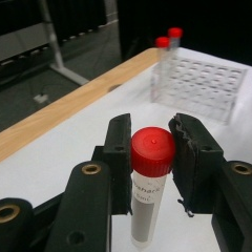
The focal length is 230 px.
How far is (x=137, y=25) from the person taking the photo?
1477 millimetres

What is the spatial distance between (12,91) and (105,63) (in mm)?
766

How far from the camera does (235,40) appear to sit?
986mm

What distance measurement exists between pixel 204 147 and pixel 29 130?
438 millimetres

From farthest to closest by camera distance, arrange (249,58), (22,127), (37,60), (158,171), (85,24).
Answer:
(85,24) → (37,60) → (249,58) → (22,127) → (158,171)

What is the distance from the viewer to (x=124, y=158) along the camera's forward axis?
7.7 cm

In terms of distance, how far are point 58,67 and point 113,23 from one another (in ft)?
3.960

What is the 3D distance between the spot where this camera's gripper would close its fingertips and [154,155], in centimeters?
2.3

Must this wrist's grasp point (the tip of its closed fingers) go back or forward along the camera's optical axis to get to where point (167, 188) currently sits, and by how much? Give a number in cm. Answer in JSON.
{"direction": "forward", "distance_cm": 20.3}

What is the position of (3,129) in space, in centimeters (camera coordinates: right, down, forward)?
(-74.0, 2.2, 139.2)

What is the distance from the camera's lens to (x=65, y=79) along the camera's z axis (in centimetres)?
179.8

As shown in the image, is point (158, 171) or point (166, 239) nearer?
point (158, 171)

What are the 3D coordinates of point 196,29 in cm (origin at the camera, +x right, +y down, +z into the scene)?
(36.5, -49.5, 116.4)

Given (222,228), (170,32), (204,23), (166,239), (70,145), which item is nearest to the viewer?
(222,228)

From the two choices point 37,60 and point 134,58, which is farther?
point 37,60

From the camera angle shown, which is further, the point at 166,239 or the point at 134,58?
the point at 134,58

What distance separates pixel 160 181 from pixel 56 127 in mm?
359

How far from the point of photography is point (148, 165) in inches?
3.59

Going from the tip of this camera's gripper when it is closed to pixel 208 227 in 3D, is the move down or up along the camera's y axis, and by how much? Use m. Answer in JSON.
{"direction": "down", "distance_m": 0.115}

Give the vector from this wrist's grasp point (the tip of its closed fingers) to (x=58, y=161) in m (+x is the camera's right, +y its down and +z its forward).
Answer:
(-0.120, 0.048, 0.253)

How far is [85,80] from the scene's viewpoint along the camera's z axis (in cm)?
171.2

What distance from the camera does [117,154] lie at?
7.7 centimetres

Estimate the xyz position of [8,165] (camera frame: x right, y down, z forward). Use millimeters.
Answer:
(-187, 63, 367)

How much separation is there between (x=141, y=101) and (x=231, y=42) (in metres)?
0.768

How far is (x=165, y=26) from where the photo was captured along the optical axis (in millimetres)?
1371

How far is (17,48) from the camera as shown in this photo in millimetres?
1620

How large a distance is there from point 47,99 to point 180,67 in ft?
4.378
